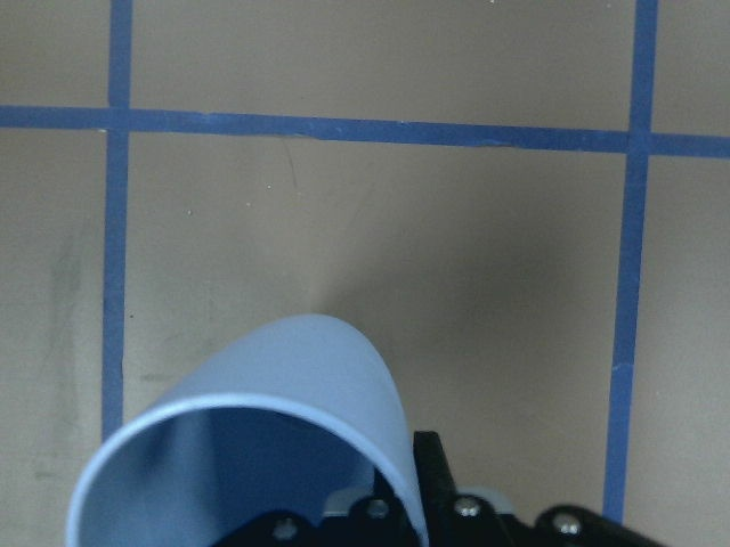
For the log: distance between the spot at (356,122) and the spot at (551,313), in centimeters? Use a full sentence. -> In the real scene, the spot at (356,122) and the spot at (551,313) are separated by 12.3 cm, point to point.
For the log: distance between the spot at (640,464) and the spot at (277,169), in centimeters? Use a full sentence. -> In the real scene, the spot at (640,464) and the spot at (277,169) are separated by 21.4 cm, point to point.
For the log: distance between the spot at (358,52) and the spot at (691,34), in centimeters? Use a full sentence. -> In the real scene, the spot at (358,52) and the spot at (691,34) are separated by 14.7 cm, point to point.
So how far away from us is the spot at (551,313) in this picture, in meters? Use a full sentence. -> The spot at (551,313) appears at a camera distance of 0.239 m.
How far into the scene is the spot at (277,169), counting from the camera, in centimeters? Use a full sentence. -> From the viewpoint of this photo, the spot at (277,169) is 23.7 cm away.
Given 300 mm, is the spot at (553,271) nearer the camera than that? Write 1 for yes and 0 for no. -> 1
